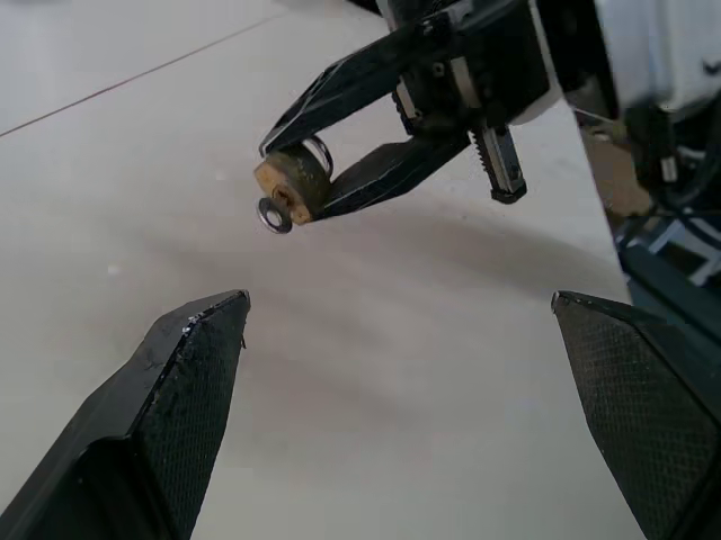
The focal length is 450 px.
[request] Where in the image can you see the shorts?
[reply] Not in view.
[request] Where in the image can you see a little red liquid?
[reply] Not in this picture.
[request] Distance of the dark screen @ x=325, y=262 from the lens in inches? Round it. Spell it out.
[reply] No dark screen in view.
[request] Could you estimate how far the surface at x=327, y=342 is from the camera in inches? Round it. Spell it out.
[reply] Eight inches.
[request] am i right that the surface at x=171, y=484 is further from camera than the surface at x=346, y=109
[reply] No.
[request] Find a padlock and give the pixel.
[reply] x=287, y=186
